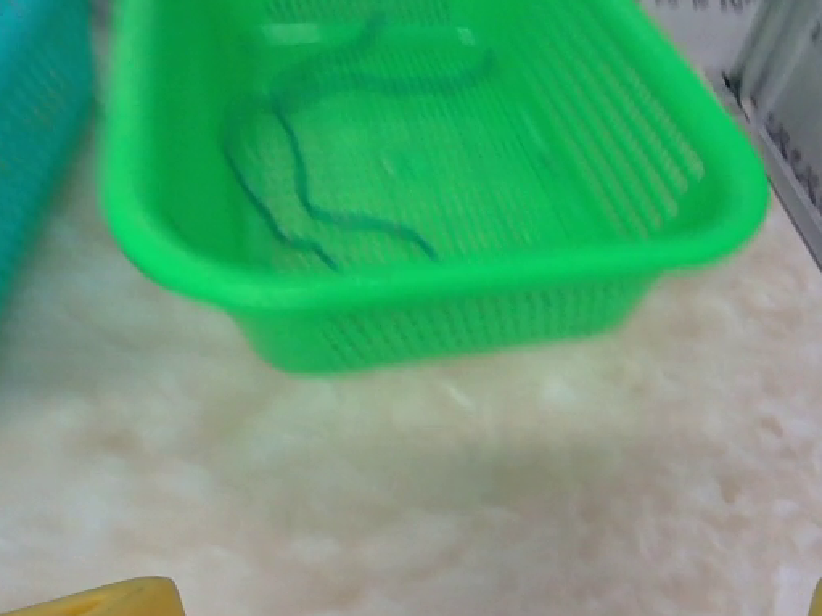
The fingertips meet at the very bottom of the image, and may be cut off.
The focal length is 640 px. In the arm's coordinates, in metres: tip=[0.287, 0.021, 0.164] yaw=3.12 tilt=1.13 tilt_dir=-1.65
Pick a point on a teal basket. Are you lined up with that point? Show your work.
Teal basket: pixel (34, 18)
Spot straight below the gripper: below the image
Offset right in the image ≈ -0.188 m
Offset up in the image ≈ 0.251 m
Image right, in the arm's axes = (cos(yaw), sin(yaw)) = (cos(3.12), sin(3.12)) = (-1.000, 0.022)
Image up, in the arm's axes = (-sin(yaw), cos(yaw)) = (-0.022, -1.000)
Move = offset right · image right + offset up · image up = -0.188 · (-1.000, 0.022) + 0.251 · (-0.022, -1.000) = (0.182, -0.255) m
Target = tip + move = (0.287, 0.021) + (0.182, -0.255) = (0.469, -0.234) m
Distance to move = √(0.182² + (-0.255)²) = 0.313 m
Lined up (within 0.02 m)? 0.313 ≥ 0.02, so no
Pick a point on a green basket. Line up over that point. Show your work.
Green basket: pixel (388, 169)
Spot straight below the gripper: below the image
Offset right in the image ≈ -0.048 m
Offset up in the image ≈ 0.309 m
Image right, in the arm's axes = (cos(yaw), sin(yaw)) = (cos(3.12), sin(3.12)) = (-1.000, 0.022)
Image up, in the arm's axes = (-sin(yaw), cos(yaw)) = (-0.022, -1.000)
Move = offset right · image right + offset up · image up = -0.048 · (-1.000, 0.022) + 0.309 · (-0.022, -1.000) = (0.041, -0.310) m
Target = tip + move = (0.287, 0.021) + (0.041, -0.310) = (0.328, -0.289) m
Distance to move = √(0.041² + (-0.310)²) = 0.313 m
Lined up to begin with (within 0.02 m)? 0.313 ≥ 0.02, so no
